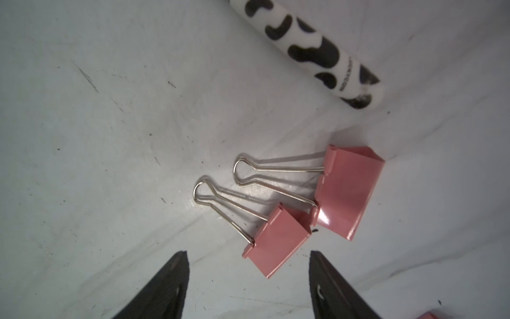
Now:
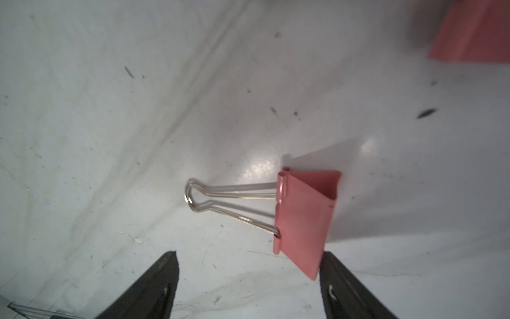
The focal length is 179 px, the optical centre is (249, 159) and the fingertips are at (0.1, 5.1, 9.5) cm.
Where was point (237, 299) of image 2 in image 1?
out of view
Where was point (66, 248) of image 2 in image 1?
[68, 300]
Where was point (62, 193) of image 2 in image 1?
[85, 259]
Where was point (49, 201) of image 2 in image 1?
[69, 264]
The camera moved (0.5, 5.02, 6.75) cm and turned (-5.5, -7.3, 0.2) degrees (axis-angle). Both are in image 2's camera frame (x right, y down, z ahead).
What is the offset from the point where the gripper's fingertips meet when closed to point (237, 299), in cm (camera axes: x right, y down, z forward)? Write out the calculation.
Same point in image 1: out of view, so can't triangulate
Depth by eye ≈ 15.4 cm
Right of the camera ≈ -1.0 cm
Down from the camera ≈ 11.2 cm
Offset = (right, down, depth) − fingertips = (-1.0, 11.2, 15.4) − (0.1, 5.1, 9.5) = (-1.1, 6.1, 5.9) cm
Between the fingers? no
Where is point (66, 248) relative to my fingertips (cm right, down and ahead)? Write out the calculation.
Same point in image 1: (68, 300)
Lens distortion: small
With the camera's turn undone = (68, 300) rotated by (5.5, 7.3, -0.2) degrees = (118, 262)
Parallax in x = 118 − 66 = 52 px
Pixels from centre = 118 − 249 = -131 px
Depth = (focal length × move right − pixels from centre × move ahead) ÷ parallax = (179 × 0.5 − (-131) × 6.75) ÷ 52 = (89.5 − (-884.25)) ÷ 52 = 973.75 ÷ 52 = 18.7 cm
Right of the camera ≈ -19.2 cm
Down from the camera ≈ 8.7 cm
Offset = (right, down, depth) − fingertips = (-19.2, 8.7, 18.7) − (0.1, 5.1, 9.5) = (-19.3, 3.6, 9.2) cm
Between the fingers? no
